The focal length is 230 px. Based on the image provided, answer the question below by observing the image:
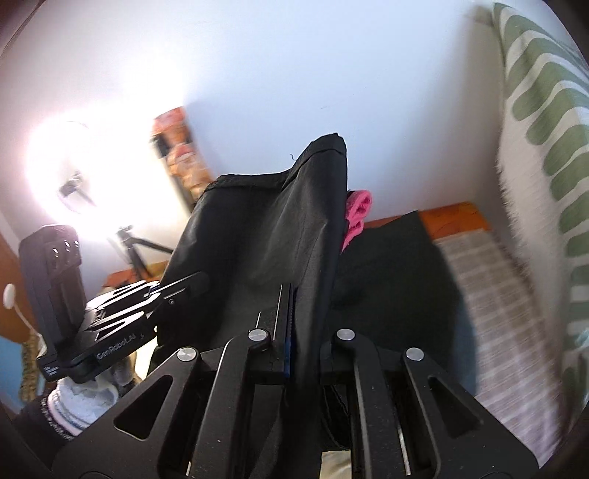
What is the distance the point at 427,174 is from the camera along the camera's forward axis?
35.5 cm

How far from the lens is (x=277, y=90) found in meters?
0.279

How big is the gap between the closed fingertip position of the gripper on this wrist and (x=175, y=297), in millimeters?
96

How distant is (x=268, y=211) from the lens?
175 millimetres

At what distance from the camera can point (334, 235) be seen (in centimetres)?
11.0

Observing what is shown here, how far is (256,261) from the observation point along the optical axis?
0.159 meters

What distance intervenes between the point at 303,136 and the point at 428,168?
0.749 ft

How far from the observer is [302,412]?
0.066 meters

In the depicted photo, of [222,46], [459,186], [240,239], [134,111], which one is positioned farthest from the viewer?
[459,186]

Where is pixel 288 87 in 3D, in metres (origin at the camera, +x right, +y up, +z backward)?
(-0.010, 0.205, -0.276)

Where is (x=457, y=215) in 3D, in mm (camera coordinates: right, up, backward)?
(309, 32, -354)

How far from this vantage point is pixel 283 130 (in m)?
0.325

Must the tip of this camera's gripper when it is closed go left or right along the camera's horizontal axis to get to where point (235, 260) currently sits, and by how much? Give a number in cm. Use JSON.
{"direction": "left", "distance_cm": 4.7}

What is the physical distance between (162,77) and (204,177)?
187 mm

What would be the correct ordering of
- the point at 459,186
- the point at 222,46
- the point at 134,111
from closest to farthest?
the point at 222,46, the point at 134,111, the point at 459,186

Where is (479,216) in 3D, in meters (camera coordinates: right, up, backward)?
(0.348, 0.030, -0.328)

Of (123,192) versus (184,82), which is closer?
(184,82)

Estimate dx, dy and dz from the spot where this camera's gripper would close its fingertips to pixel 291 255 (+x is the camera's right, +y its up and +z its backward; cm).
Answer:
(-0.4, 2.3, -0.9)

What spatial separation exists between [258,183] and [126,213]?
16.85 inches

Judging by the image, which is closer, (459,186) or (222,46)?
(222,46)

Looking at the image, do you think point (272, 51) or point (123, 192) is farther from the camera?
point (123, 192)

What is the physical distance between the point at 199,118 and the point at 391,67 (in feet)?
0.983

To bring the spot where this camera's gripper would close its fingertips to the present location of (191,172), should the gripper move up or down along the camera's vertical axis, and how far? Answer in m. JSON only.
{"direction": "up", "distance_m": 0.125}

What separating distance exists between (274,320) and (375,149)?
0.329 metres

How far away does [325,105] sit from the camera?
0.293m

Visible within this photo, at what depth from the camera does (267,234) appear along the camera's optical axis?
162 mm
